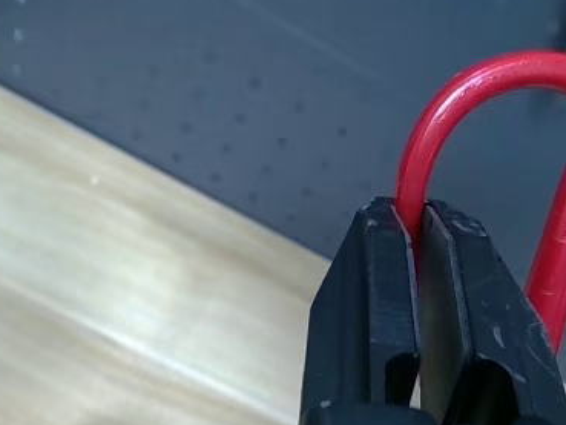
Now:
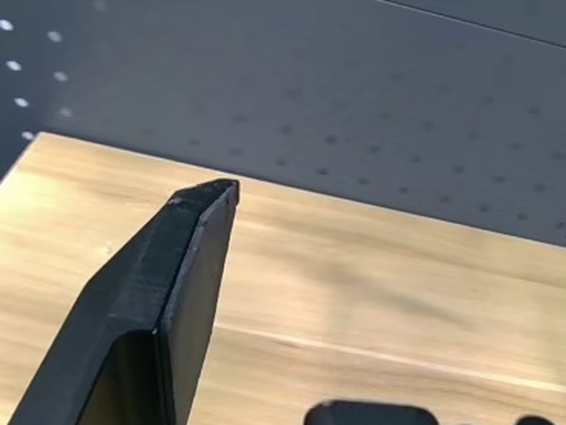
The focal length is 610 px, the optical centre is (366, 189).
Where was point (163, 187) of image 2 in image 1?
[47, 149]
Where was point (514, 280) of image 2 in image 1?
hidden
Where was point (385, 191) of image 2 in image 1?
[272, 214]
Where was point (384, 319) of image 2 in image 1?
[220, 342]
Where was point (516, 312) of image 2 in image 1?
hidden
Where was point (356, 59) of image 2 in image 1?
[261, 79]
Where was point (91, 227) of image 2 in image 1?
out of view
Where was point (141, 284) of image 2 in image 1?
on the gripper
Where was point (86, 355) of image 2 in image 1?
on the gripper
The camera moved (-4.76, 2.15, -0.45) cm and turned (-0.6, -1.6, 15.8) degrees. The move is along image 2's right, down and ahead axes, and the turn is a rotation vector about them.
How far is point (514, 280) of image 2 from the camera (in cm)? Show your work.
Same point in image 1: hidden, so can't triangulate
Depth: about 32.1 cm
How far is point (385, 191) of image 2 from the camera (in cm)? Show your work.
Same point in image 1: (272, 214)
Lens distortion: small
Without the rotation = (272, 214) rotated by (0.6, 1.6, -15.8) degrees = (299, 230)
Disparity in x = 299 - 385 = -86 px
Pixels from centre = 299 - 366 = -67 px
Depth = (focal length * move right - pixels from centre * move ahead) / disparity = (610 * (-4.76) - (-67) * (-0.45)) / (-86) = (-2903.6 - 30.15) / (-86) = -2933.75 / (-86) = 34.1 cm
